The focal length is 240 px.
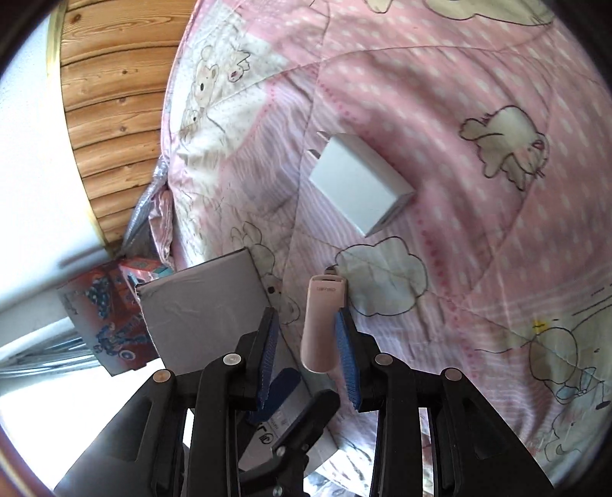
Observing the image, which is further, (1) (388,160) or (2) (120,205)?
(2) (120,205)

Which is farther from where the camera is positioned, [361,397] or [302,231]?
[302,231]

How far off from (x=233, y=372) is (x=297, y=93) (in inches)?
5.68

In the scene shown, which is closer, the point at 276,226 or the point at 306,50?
the point at 306,50

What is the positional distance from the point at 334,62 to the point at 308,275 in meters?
0.134

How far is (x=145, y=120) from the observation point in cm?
28.9

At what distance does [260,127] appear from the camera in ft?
0.499

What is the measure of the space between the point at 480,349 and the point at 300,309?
0.134m

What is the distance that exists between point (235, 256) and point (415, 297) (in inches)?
6.31

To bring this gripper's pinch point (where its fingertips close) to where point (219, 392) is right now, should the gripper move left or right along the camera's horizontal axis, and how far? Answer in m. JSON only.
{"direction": "left", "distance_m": 0.027}

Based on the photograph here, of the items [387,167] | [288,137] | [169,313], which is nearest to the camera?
[387,167]

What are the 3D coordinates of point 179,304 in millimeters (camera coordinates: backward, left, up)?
(-171, 101, -42)

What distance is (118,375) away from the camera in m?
0.619

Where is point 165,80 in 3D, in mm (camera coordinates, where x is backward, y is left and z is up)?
(-239, 209, 263)

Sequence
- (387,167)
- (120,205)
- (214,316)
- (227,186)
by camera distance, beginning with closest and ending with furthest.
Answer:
1. (387,167)
2. (214,316)
3. (227,186)
4. (120,205)

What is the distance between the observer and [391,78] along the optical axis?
0.248ft

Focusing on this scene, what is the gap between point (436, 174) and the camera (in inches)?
3.11

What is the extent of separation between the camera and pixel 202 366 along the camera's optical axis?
17.0 cm

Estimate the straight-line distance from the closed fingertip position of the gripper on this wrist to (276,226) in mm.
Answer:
76

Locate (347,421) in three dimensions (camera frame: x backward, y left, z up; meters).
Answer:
(-0.188, -0.043, -0.166)

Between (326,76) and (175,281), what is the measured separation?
0.181 meters

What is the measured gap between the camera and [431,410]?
0.062 m

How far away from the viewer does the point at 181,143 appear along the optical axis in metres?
0.295

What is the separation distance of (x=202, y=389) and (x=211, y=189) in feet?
0.779

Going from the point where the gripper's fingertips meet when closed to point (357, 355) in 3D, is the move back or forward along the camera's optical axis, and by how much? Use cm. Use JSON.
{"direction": "back", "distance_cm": 4.7}

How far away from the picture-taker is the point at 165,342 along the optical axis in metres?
0.158

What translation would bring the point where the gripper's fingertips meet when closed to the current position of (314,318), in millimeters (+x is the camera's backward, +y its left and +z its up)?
(-4, -6, -1)
